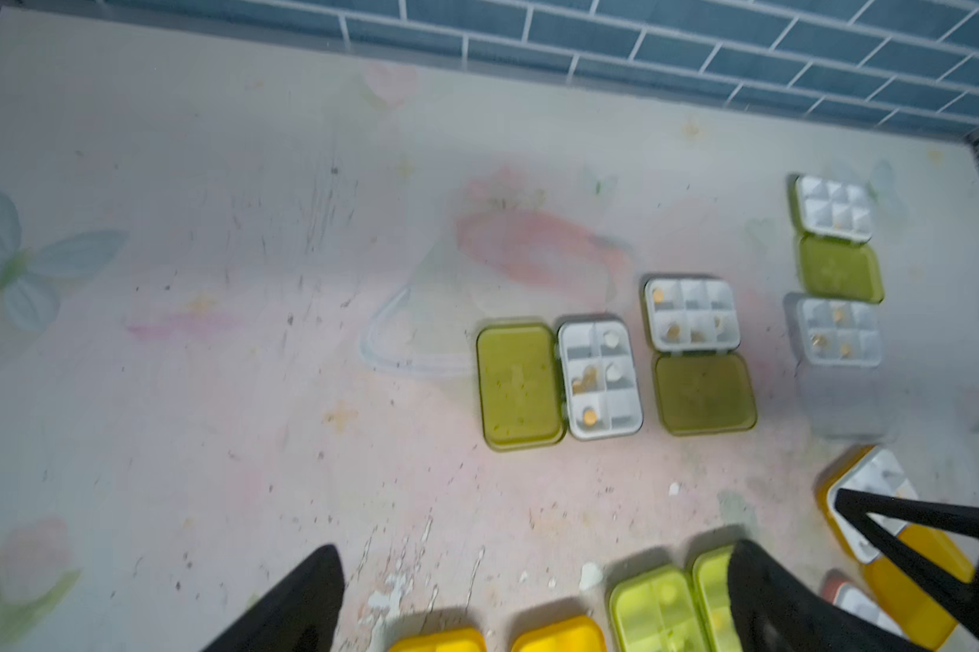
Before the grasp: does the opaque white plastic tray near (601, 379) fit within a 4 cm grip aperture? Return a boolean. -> False
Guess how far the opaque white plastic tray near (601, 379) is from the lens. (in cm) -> 34.0
